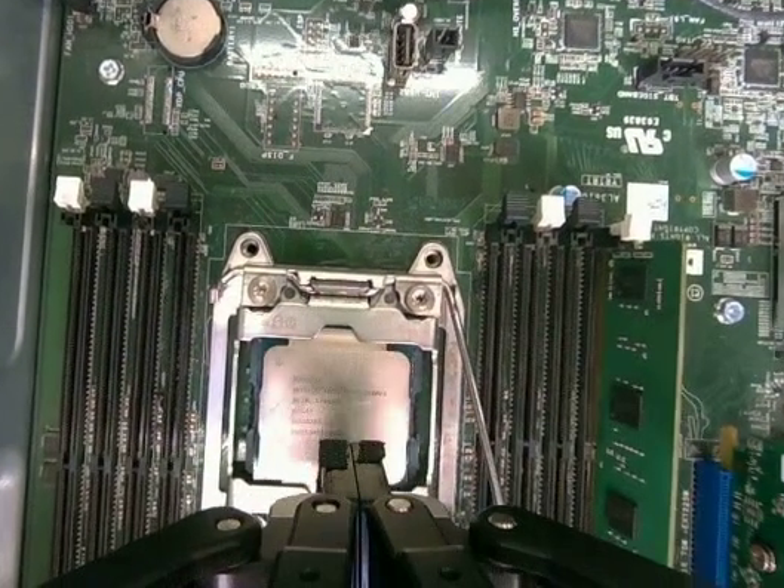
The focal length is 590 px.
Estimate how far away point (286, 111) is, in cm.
18.2
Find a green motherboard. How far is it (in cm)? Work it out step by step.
Location: (387, 105)
Edge pixels: (48, 263), (780, 263)
Apparent span = 780 - 48 = 732 px
Real span: about 22.5 cm
Depth = focal length * real span / apparent span = 590 * 22.5 / 732 = 18.1 cm
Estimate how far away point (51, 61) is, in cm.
17.9
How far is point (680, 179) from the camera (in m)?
0.182
